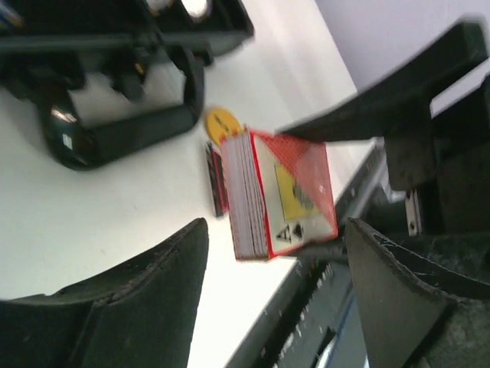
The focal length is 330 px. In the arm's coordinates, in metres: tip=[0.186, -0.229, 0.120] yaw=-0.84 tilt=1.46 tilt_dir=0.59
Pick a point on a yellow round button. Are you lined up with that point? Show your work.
Yellow round button: at (223, 126)
Where the gripper would land, going straight down: (249, 233)
Offset right in the image ≈ 0.055 m (measured parallel to the ground, though from here the point appears left of the landing spot)
Offset up in the image ≈ 0.153 m
Image right, in the arm's axes = (cos(yaw), sin(yaw)) = (cos(-0.84), sin(-0.84)) = (0.667, -0.745)
Image up, in the arm's axes = (-sin(yaw), cos(yaw)) = (0.745, 0.667)
Move = offset right × image right + offset up × image up = 0.055 × (0.667, -0.745) + 0.153 × (0.745, 0.667) = (0.151, 0.061) m
Goal = tip + move = (0.186, -0.229) + (0.151, 0.061) = (0.337, -0.168) m
Length of the move = √(0.151² + 0.061²) = 0.163 m
Lined up (within 0.02 m)? 0.163 ≥ 0.02, so no
